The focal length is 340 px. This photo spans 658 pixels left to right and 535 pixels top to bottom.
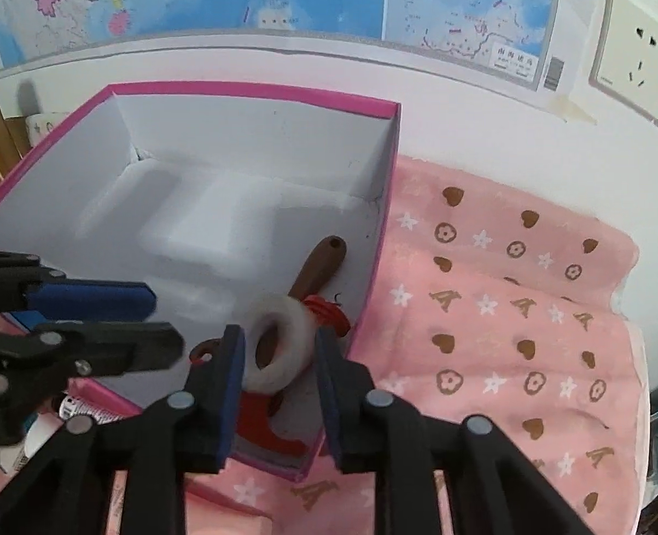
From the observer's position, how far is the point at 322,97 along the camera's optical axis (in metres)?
0.232

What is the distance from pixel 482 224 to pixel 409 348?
13.4 centimetres

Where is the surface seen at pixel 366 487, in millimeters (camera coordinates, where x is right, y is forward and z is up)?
(28, 174, -134)

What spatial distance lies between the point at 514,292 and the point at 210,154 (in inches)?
12.54

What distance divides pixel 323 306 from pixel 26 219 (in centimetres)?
26.8

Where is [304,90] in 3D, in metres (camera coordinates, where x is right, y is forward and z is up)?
(-0.015, 0.231, 0.134)

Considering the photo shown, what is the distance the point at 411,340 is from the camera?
238 millimetres

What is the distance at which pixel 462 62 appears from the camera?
8.31 inches

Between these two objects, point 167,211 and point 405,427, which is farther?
point 167,211

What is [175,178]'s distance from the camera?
1.042 ft

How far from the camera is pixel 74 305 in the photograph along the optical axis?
11.2 centimetres

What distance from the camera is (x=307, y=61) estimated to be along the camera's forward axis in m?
0.247

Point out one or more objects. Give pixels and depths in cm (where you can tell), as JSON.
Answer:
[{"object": "tape roll", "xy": [281, 349]}, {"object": "pink patterned cloth", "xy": [511, 324], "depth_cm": 25.0}]

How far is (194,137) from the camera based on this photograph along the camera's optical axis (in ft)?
0.966

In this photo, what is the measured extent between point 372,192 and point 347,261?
0.073 meters

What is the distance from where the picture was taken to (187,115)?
0.894 feet

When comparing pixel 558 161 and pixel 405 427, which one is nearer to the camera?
pixel 405 427

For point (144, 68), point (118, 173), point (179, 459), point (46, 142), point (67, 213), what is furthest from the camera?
point (118, 173)
